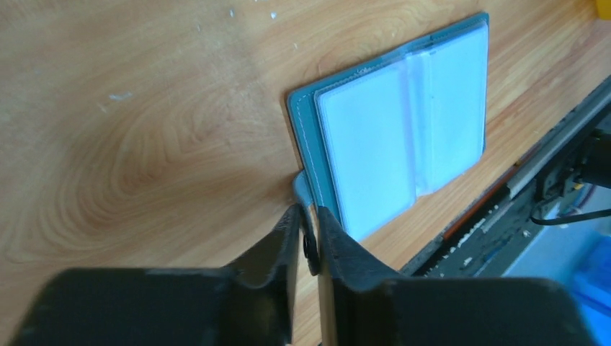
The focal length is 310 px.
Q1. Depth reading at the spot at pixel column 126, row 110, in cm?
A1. 11.3

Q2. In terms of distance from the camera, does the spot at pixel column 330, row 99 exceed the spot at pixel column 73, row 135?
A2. Yes.

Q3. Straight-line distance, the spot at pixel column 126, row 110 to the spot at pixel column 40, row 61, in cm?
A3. 2.7

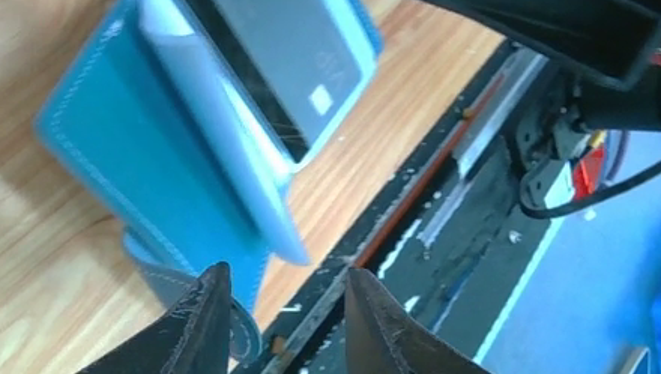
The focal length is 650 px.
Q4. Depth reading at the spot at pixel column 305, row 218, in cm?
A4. 28.7

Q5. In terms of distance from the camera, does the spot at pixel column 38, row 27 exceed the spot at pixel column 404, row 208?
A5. No.

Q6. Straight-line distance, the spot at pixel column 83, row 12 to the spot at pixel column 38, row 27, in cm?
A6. 1.6

